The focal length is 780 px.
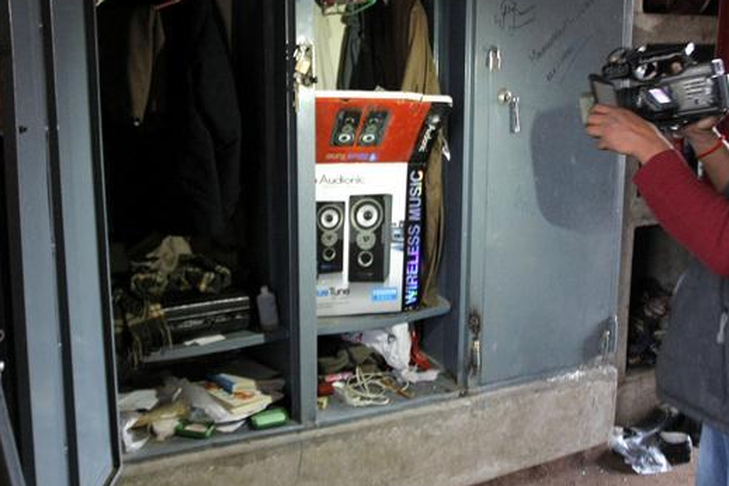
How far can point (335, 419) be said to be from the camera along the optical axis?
226 cm

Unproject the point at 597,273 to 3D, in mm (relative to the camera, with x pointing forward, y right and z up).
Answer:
(2575, 743, -92)

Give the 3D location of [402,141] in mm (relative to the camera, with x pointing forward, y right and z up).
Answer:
(2268, 109, 297)

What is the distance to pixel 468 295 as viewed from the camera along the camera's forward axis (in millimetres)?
2388

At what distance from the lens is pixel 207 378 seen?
2.31m

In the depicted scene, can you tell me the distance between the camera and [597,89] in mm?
1750

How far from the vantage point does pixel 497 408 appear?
2.49 m

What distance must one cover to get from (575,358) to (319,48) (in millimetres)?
1287

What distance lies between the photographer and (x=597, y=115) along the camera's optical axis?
162 centimetres

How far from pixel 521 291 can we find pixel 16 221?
164 cm

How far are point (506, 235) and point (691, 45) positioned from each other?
0.86m

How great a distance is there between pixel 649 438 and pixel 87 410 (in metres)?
1.94

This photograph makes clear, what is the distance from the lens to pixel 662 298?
117 inches

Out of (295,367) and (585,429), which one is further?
(585,429)

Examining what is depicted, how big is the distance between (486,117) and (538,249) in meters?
0.46

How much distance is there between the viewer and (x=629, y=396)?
2883 mm

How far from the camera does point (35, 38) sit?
1.24 m

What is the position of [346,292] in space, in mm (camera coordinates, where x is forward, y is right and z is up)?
(2347, -56, -145)

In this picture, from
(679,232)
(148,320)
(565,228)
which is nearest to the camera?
(679,232)

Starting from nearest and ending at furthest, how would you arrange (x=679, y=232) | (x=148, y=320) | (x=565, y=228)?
(x=679, y=232) < (x=148, y=320) < (x=565, y=228)

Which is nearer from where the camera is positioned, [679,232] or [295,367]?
[679,232]

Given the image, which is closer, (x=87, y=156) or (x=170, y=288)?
(x=87, y=156)

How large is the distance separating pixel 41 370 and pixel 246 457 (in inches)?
35.6
